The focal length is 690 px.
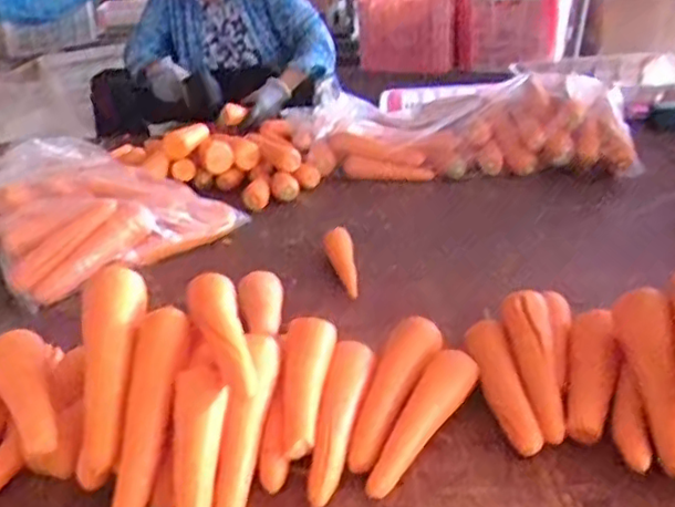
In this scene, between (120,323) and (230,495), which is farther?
(120,323)

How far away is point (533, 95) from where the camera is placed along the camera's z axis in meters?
1.230

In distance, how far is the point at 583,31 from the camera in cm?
228.1

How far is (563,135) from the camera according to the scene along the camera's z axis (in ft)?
3.976

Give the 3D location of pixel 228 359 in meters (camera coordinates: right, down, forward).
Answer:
(-0.101, 0.098, 0.641)

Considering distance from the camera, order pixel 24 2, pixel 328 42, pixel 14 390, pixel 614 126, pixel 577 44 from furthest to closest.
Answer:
pixel 24 2 > pixel 577 44 > pixel 328 42 > pixel 614 126 > pixel 14 390

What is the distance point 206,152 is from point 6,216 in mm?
373

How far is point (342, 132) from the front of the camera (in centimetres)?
129.2

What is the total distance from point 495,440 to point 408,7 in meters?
1.927

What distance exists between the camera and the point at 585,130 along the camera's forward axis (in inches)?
47.90

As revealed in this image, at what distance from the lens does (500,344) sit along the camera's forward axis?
731 mm

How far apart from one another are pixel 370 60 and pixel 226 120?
3.532ft

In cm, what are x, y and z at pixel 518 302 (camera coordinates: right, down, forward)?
(19.8, 5.4, 75.5)

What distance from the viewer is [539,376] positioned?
0.701m

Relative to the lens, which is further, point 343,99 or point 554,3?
point 554,3

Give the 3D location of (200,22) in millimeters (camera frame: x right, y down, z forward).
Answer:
(-344, -582, 1751)

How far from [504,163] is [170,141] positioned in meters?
0.615

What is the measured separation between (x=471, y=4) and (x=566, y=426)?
1806 mm

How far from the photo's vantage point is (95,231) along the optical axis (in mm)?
973

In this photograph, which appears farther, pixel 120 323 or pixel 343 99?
pixel 343 99

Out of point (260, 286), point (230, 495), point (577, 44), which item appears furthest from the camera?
point (577, 44)

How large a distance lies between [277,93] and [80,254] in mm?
849

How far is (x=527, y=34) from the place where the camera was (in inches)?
96.49
